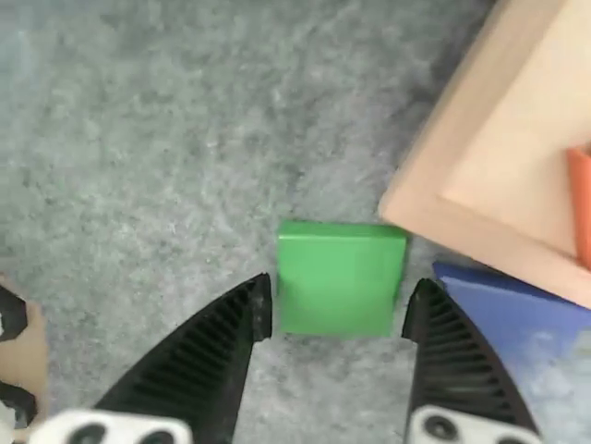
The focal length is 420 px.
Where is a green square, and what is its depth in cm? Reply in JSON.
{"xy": [341, 278], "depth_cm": 12.5}
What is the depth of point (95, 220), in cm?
13.3
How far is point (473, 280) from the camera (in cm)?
12.4
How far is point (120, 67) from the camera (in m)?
0.110
